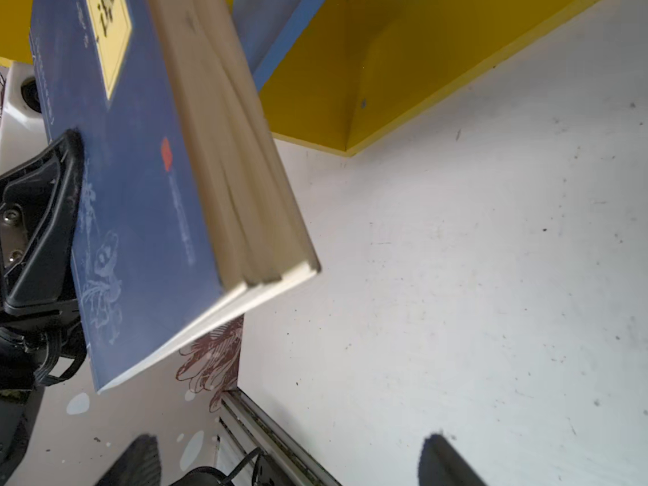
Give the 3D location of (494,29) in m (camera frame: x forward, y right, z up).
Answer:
(0.266, 0.112, 0.134)

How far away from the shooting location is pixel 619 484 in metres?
0.19

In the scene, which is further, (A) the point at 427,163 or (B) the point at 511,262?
(A) the point at 427,163

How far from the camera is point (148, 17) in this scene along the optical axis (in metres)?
0.10

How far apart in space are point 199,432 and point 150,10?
71.2cm

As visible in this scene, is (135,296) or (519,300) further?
(519,300)

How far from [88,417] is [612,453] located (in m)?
0.67

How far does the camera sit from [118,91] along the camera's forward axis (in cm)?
11.5

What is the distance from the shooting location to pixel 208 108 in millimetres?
92

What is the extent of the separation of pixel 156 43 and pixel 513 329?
237 millimetres

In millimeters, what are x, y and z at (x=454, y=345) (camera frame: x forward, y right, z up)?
(279, 89, -66)

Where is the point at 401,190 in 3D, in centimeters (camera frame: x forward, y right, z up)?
(34.1, 6.5, 4.3)

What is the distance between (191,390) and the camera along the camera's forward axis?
672mm

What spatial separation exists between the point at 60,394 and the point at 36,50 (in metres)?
0.56

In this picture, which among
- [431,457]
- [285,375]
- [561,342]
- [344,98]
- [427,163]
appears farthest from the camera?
[285,375]

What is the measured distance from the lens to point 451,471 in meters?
0.08

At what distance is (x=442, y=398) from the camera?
28.2 centimetres

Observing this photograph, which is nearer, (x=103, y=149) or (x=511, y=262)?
(x=103, y=149)

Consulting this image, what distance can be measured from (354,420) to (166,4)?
348 mm

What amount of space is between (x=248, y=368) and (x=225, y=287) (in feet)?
1.84

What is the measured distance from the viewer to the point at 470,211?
0.28 m

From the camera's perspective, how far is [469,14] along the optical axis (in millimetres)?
285

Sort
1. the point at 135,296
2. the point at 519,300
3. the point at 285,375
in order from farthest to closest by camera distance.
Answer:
the point at 285,375 → the point at 519,300 → the point at 135,296
